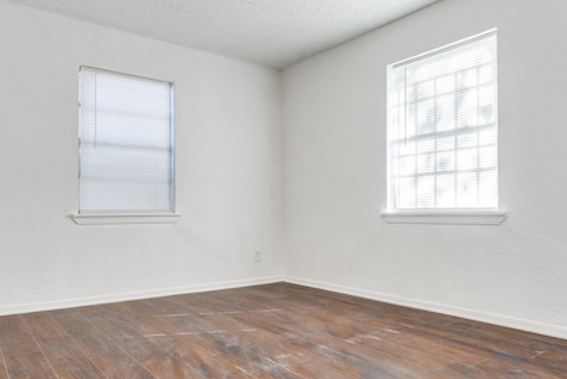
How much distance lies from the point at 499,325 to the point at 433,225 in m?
0.87

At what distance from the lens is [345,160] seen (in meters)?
4.33

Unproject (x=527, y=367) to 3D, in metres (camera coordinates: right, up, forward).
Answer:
(1.27, -0.94, 2.30)

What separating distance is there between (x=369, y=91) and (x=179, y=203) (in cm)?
218

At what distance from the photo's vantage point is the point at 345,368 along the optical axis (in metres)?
2.19

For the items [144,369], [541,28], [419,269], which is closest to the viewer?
[144,369]

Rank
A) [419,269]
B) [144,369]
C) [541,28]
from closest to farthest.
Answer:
[144,369], [541,28], [419,269]

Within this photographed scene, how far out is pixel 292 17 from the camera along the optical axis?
380 centimetres

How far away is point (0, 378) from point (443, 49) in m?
3.81

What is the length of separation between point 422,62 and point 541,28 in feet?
3.06

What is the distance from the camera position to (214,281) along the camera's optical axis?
440 centimetres

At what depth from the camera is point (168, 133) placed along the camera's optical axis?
13.8ft

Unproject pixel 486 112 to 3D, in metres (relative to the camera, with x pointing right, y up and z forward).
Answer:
(1.52, 0.58, 3.35)

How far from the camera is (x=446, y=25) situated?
3570 millimetres

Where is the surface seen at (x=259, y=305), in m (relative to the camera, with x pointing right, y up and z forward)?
(-0.23, -1.03, 3.65)

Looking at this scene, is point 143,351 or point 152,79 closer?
point 143,351

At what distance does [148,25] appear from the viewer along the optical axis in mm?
3801

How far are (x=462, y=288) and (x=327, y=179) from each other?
1.72 m

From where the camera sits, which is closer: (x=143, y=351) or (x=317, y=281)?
(x=143, y=351)

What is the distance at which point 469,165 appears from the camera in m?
3.44

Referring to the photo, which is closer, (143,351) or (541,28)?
(143,351)

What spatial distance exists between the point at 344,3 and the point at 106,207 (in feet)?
9.00

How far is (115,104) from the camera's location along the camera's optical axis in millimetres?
3855
